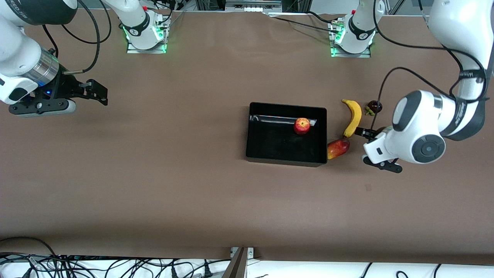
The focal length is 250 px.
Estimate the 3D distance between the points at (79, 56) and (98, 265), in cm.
97.7
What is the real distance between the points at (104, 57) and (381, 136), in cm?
128.3
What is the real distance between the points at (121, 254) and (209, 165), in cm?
47.3
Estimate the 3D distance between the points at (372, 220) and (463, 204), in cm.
38.6
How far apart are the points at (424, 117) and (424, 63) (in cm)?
86.3
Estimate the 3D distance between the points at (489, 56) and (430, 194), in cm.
65.5
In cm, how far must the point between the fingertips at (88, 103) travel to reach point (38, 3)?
31.7
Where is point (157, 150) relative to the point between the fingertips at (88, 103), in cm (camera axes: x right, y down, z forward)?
5.7, 15.0, 38.7
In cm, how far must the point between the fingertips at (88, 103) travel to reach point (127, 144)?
42.0
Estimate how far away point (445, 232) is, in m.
0.991
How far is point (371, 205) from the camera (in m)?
1.021
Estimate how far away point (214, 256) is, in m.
0.954
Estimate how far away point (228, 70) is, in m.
1.222
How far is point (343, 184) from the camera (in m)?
1.047
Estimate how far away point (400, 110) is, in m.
0.640
